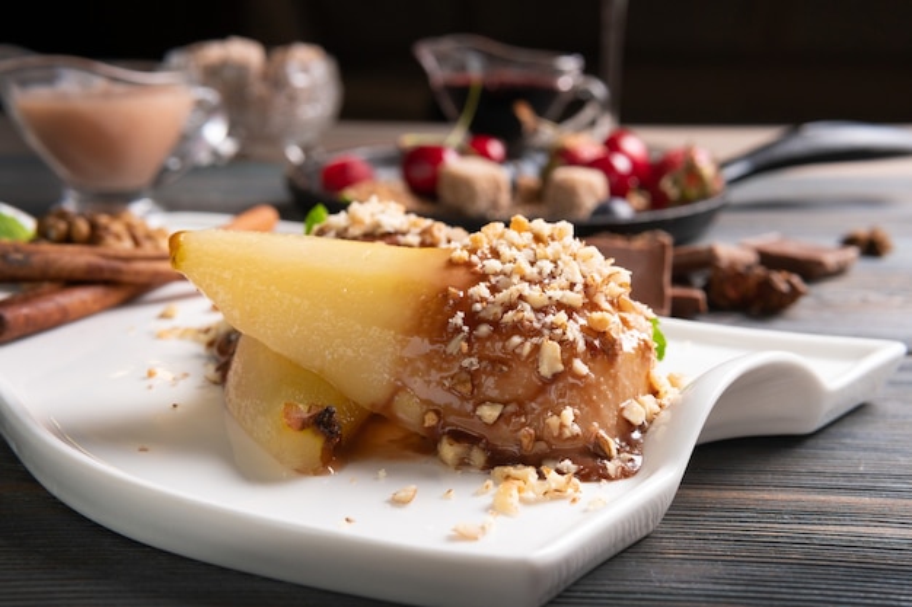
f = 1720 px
In real life, the poached pear dessert is about 10.8 centimetres long.
The pear half @ (322, 300) has a depth from the camera of 36.2 centimetres.
Looking at the chocolate piece @ (803, 256) and the poached pear dessert, what sits nearer the lens is the poached pear dessert.
